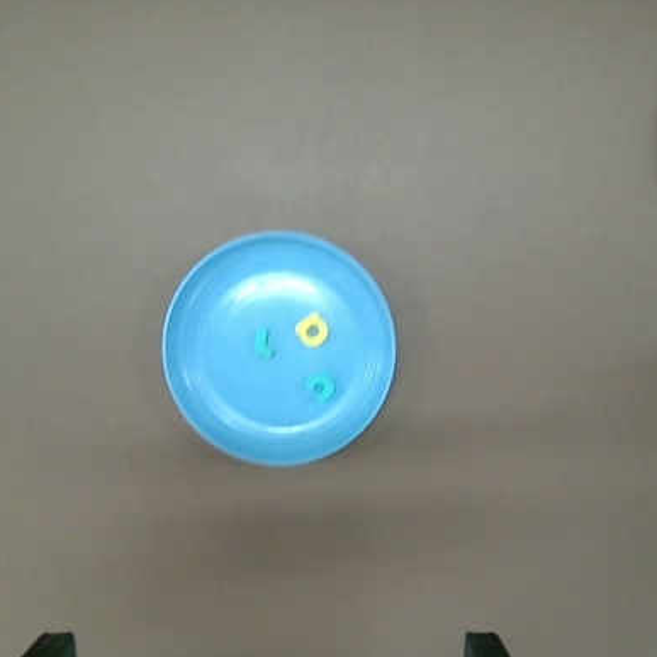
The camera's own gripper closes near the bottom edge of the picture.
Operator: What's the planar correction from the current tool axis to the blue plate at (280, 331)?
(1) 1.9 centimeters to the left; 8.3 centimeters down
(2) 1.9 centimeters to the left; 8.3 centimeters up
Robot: (2)
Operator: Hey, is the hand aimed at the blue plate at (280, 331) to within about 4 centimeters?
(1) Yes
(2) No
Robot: (2)
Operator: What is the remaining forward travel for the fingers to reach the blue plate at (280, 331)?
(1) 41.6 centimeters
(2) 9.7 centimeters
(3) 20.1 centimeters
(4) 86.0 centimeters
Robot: (1)
